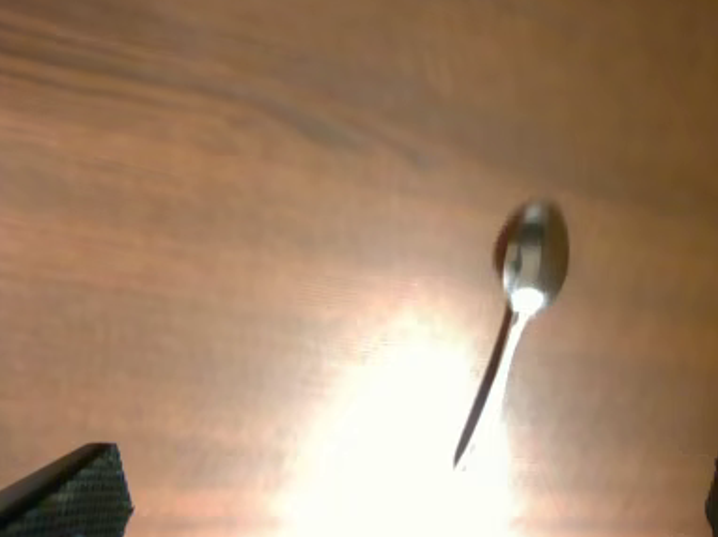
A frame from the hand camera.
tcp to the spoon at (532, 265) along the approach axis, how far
9.9 in.
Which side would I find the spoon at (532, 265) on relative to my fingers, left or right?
Right.
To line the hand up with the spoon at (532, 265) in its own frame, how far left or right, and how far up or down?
Right: 2.7 in; down: 3.4 in.
